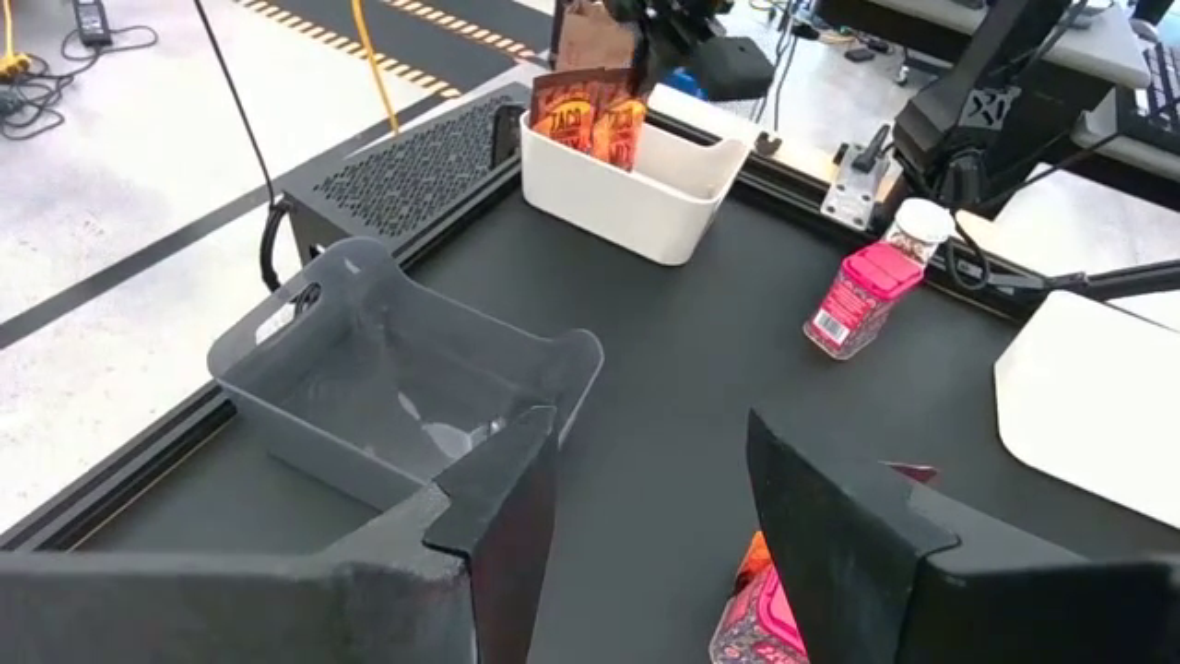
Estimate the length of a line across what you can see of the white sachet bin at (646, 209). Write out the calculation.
Real size ≈ 18.4 cm
Opposite edges: (523, 173), (717, 205)
Apparent size = √((717 − 523)² + (205 − 173)²) = 197 px
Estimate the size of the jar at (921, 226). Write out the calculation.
Real size ≈ 5.0 cm
Opposite edges: (906, 254), (934, 204)
Apparent size = √((934 − 906)² + (254 − 204)²) = 57 px
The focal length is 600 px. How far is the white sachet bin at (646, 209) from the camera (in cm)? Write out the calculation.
Depth = focal length × real size ÷ apparent size = 600 × 18.4 ÷ 197 = 56.0 cm
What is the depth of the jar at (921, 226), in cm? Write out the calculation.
Depth = focal length × real size ÷ apparent size = 600 × 5.0 ÷ 57 = 52.6 cm
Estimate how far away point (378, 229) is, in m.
0.94
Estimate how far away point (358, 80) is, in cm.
241.8
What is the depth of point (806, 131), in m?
2.73
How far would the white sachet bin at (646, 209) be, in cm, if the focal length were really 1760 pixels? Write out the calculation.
Depth = focal length × real size ÷ apparent size = 1760 × 18.4 ÷ 197 = 164.4 cm
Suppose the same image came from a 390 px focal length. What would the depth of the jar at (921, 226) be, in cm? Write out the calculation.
Depth = focal length × real size ÷ apparent size = 390 × 5.0 ÷ 57 = 34.2 cm
